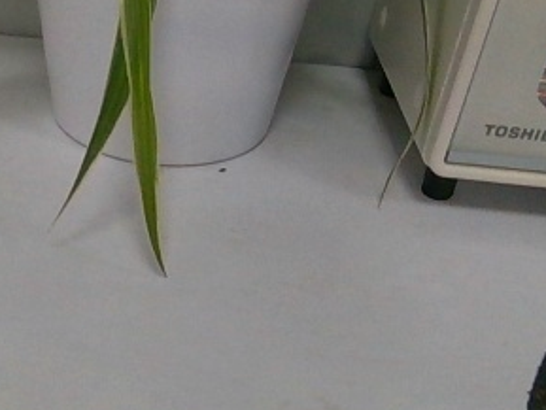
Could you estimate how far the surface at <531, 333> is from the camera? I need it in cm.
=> The depth is 36 cm.
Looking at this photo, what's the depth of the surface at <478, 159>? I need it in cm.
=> The depth is 41 cm.
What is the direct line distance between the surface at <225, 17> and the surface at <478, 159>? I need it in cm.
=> 15 cm or so.
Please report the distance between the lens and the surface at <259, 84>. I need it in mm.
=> It's about 427 mm away.
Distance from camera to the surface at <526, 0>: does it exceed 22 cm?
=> yes
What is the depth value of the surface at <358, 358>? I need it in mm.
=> Approximately 322 mm.
